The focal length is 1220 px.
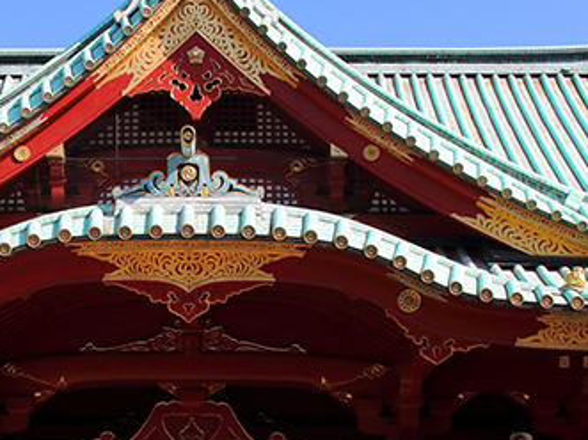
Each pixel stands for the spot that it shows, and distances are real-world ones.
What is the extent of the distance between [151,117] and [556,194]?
3988mm

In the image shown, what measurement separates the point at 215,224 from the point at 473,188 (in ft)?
9.48

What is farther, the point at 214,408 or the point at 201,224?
the point at 214,408

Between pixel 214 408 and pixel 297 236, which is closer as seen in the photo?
pixel 297 236

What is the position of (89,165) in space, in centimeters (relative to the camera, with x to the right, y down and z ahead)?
(-201, -54, 1198)

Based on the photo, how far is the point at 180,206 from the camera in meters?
9.76

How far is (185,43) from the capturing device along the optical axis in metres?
11.6

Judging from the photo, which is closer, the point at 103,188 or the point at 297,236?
the point at 297,236

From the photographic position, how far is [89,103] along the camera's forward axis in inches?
448

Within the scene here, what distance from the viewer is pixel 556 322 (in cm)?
1014

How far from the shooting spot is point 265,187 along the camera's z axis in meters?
12.1

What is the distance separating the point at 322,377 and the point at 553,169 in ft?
16.7

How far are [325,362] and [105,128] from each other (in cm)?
324

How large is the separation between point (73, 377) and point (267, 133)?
3162 mm

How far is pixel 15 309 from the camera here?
1040 cm

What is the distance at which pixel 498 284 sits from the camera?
32.3ft

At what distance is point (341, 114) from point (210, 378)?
271 cm

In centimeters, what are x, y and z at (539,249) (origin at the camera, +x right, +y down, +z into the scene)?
(221, 27, 1140)

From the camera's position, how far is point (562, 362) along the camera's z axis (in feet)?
35.3

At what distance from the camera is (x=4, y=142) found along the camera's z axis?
11.1 metres

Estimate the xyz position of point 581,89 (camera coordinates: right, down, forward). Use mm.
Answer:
(3812, -1728, 16944)
